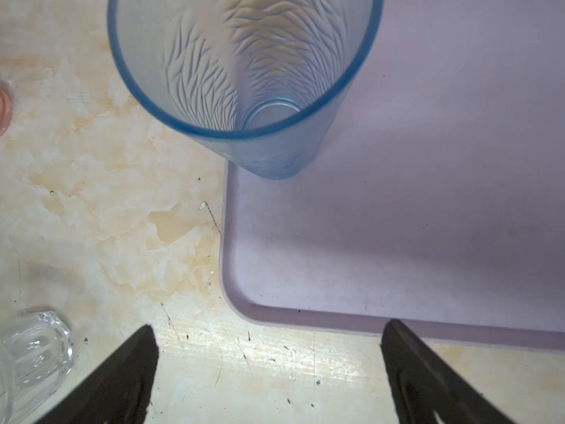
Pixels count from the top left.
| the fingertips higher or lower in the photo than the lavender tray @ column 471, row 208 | lower |
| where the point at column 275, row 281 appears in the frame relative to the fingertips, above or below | above |
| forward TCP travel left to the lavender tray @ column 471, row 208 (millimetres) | 101 |
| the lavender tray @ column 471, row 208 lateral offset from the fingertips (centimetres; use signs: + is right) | 15.0 |
